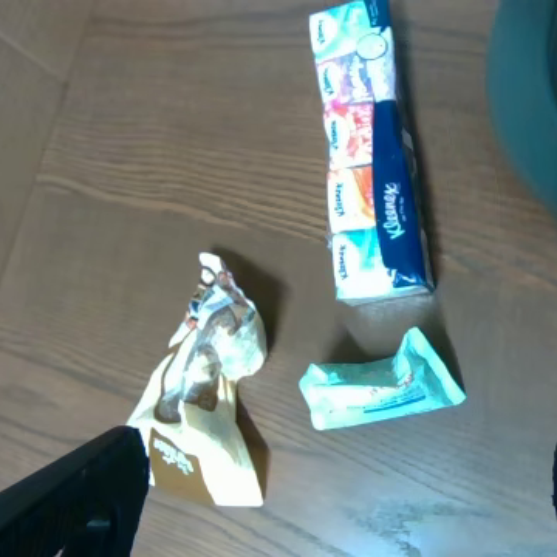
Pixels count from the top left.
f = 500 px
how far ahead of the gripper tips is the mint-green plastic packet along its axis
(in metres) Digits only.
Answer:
0.236
